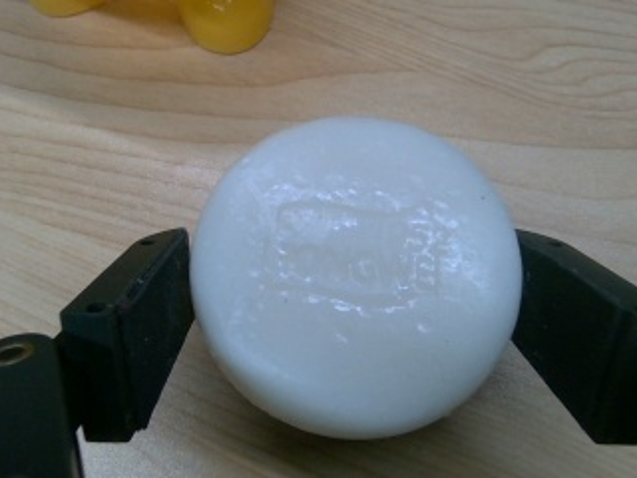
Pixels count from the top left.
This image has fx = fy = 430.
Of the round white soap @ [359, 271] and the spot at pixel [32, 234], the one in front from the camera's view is the round white soap @ [359, 271].
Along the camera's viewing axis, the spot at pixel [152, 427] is 102 mm out.
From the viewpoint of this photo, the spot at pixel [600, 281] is 72 mm away.
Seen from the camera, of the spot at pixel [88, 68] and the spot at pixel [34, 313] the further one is the spot at pixel [88, 68].
